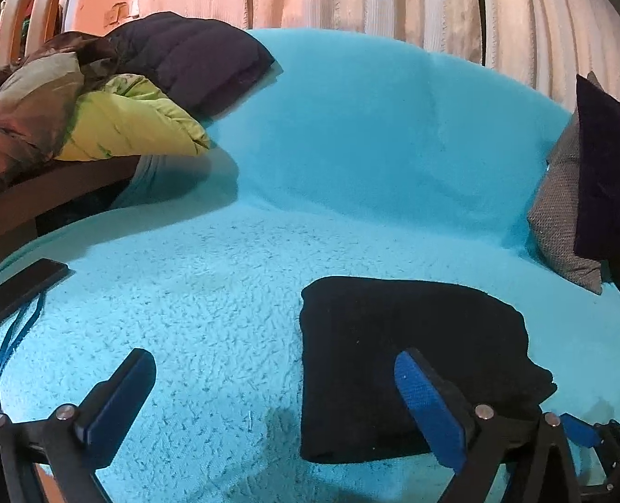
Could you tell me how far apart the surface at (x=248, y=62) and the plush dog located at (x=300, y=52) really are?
can't see any plush dog
Estimate how far from the lens the surface at (x=85, y=191) is.
45.6 cm
Say the depth of the turquoise fleece blanket located at (x=206, y=298).
28.3 cm
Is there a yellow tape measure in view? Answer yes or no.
no
